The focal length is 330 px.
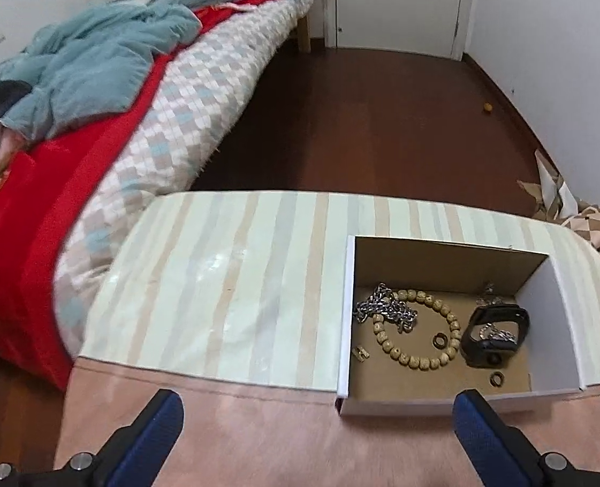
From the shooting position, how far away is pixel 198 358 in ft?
0.855

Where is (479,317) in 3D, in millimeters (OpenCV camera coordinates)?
(157, 60, 251)

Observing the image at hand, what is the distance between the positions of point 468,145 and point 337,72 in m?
0.855

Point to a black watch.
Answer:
[492, 332]

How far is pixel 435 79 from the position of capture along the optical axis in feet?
5.241

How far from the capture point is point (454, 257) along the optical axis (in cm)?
24.3

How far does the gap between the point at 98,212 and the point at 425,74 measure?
73.63 inches

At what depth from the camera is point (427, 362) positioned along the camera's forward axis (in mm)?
238

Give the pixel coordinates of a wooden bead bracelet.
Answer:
(416, 329)

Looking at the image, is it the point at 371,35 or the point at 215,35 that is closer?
the point at 215,35

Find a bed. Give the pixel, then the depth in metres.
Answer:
(99, 121), 0.481 metres

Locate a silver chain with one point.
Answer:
[385,307]

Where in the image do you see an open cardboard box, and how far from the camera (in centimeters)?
[554, 301], 20.9 centimeters

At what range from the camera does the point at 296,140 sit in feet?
3.993

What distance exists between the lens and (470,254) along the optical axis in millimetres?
237

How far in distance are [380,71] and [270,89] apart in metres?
0.635

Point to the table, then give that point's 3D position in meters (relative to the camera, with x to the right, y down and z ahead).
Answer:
(227,296), at (-0.067, 0.048, 0.297)

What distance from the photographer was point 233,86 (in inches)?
24.13

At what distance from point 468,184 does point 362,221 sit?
88.4 centimetres

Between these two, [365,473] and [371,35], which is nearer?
[365,473]

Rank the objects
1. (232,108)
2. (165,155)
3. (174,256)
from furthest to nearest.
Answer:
(232,108)
(165,155)
(174,256)

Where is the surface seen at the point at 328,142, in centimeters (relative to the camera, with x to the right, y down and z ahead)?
(10.4, -38.4, 119.7)

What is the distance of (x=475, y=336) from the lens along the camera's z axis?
250 millimetres
